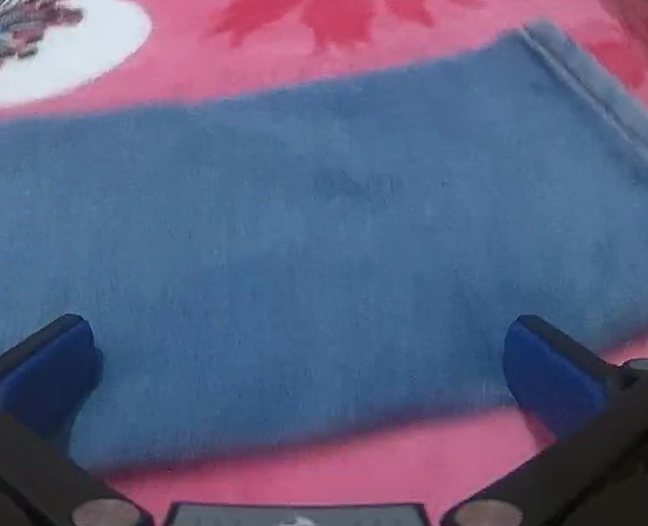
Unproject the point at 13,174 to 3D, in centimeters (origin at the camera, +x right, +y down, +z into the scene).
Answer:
(-10.2, -2.7, 19.5)

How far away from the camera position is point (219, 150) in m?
0.205

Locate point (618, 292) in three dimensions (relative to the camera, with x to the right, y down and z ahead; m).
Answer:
(0.075, 0.009, 0.155)

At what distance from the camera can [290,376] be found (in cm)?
14.8

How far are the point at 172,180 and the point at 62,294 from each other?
0.052m

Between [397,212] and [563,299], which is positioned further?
[397,212]

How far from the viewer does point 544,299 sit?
15.7 cm

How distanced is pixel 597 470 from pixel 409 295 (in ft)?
0.319

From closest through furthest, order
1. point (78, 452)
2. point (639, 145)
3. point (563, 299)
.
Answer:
point (78, 452) → point (563, 299) → point (639, 145)

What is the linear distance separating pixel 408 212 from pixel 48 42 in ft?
0.733

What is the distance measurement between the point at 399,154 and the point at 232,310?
77 millimetres

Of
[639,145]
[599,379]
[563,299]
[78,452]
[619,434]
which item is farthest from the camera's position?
[639,145]

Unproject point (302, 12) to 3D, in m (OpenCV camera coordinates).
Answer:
(-0.010, -0.121, 0.299)

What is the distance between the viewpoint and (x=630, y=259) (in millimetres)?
160

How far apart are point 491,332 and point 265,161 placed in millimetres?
90

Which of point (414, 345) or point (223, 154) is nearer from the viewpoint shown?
point (414, 345)

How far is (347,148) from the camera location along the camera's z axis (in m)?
0.205

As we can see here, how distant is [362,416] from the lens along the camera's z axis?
142mm

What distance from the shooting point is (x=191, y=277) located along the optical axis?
170 millimetres

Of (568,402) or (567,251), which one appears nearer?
(568,402)

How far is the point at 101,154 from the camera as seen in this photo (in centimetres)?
20.3

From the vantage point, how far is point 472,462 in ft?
0.440

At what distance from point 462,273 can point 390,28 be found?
16.3 cm
